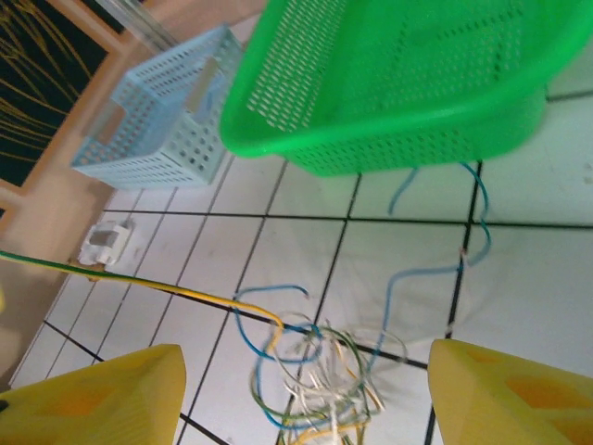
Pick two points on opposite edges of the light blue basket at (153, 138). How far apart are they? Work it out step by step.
Physical size ≈ 25.9 cm
Edge pixels: (133, 187), (212, 29)
Apparent size = sqrt((212 - 133)^2 + (187 - 29)^2) = 177 px
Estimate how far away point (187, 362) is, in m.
0.35
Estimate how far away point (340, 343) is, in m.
0.27
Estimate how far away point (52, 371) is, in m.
0.49
